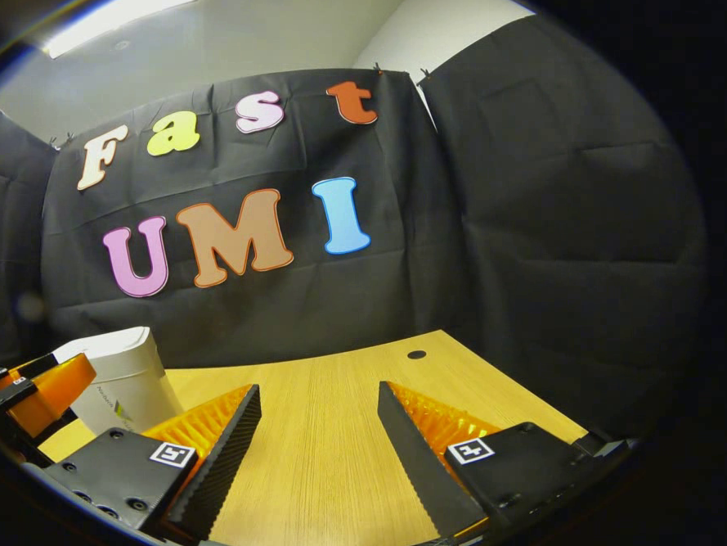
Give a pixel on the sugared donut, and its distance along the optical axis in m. I can't see the sugared donut here.
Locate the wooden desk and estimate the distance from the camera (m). (319, 462), 0.315 m
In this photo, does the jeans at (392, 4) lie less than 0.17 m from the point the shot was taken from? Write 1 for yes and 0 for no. This photo doesn't show any jeans.
